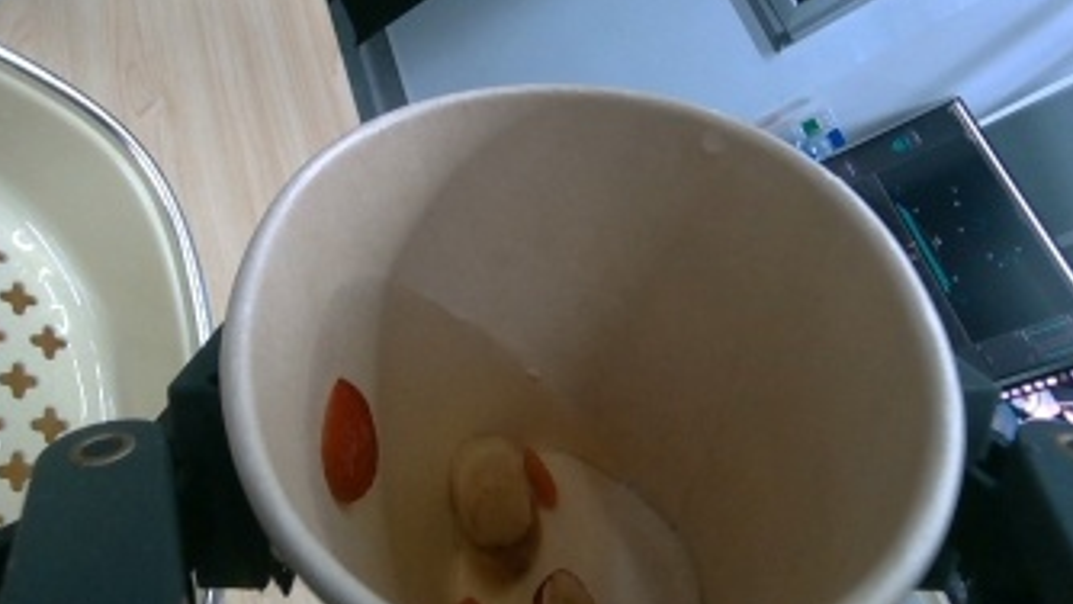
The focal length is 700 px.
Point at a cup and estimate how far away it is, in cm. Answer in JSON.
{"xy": [611, 361], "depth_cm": 12.2}
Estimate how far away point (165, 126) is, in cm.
35.4
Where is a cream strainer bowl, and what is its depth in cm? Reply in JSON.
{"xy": [49, 200], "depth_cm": 15.5}
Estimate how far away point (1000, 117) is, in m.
1.757
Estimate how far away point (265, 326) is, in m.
0.074
